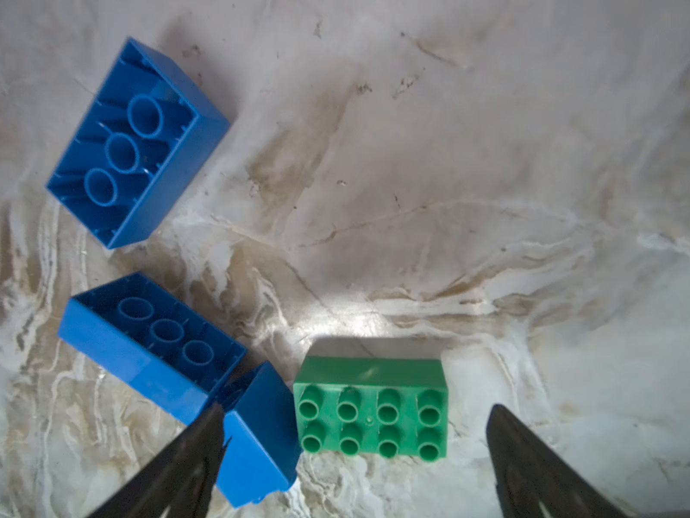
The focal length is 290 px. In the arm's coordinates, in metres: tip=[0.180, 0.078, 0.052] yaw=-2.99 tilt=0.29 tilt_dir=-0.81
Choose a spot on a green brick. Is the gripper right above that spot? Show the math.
Green brick: pixel (372, 405)
Going straight down, the gripper lands at: (364, 367)
Offset right in the image ≈ 0.004 m
Offset up in the image ≈ -0.012 m
Image right, in the arm's axes = (cos(yaw), sin(yaw)) = (cos(-2.99), sin(-2.99)) = (-0.989, -0.151)
Image up, in the arm's axes = (-sin(yaw), cos(yaw)) = (0.151, -0.989)
Move = offset right × image right + offset up × image up = 0.004 × (-0.989, -0.151) + (-0.012) × (0.151, -0.989) = (-0.006, 0.011) m
Target = tip + move = (0.180, 0.078) + (-0.006, 0.011) = (0.174, 0.089) m
Distance to move = √((-0.006)² + 0.011²) = 0.013 m
Lined up (within 0.02 m)? 0.013 < 0.02, so yes
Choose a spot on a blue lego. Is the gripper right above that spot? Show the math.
Blue lego: pixel (148, 135)
Going straight down, the gripper lands at: (364, 367)
Offset right in the image ≈ -0.076 m
Offset up in the image ≈ 0.086 m
Image right, in the arm's axes = (cos(yaw), sin(yaw)) = (cos(-2.99), sin(-2.99)) = (-0.989, -0.151)
Image up, in the arm's axes = (-sin(yaw), cos(yaw)) = (0.151, -0.989)
Move = offset right × image right + offset up × image up = -0.076 × (-0.989, -0.151) + 0.086 × (0.151, -0.989) = (0.088, -0.074) m
Target = tip + move = (0.180, 0.078) + (0.088, -0.074) = (0.268, 0.004) m
Distance to move = √(0.088² + (-0.074)²) = 0.115 m
Lined up (within 0.02 m)? 0.115 ≥ 0.02, so no
